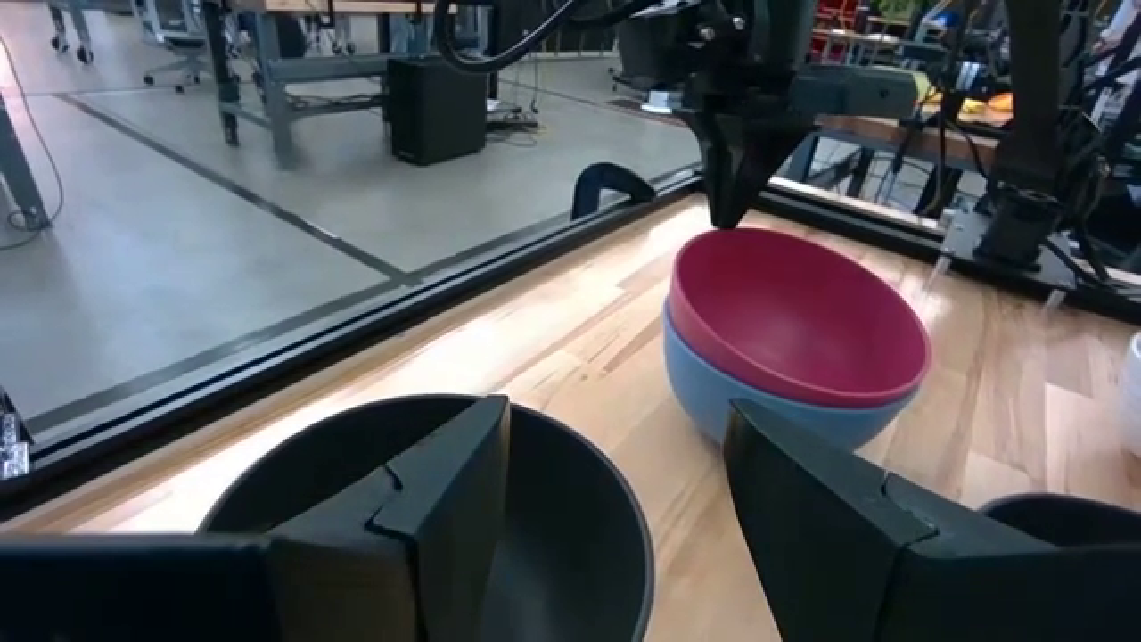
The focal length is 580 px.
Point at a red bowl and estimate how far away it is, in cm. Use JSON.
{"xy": [787, 314], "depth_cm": 38.1}
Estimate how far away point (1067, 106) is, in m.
0.56
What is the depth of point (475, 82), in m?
3.71
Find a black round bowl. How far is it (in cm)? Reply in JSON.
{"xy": [573, 567], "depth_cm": 24.6}
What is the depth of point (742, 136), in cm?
33.7
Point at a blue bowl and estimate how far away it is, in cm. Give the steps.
Pixel: (706, 389)
Edge pixels: (666, 368), (876, 433)
Span in the image = √((876 − 666)² + (433 − 368)²) = 220 px
Real span ≈ 11.2 cm
Distance from the camera = focal length × real span ÷ span in the image = 580 × 11.2 ÷ 220 = 29.5 cm
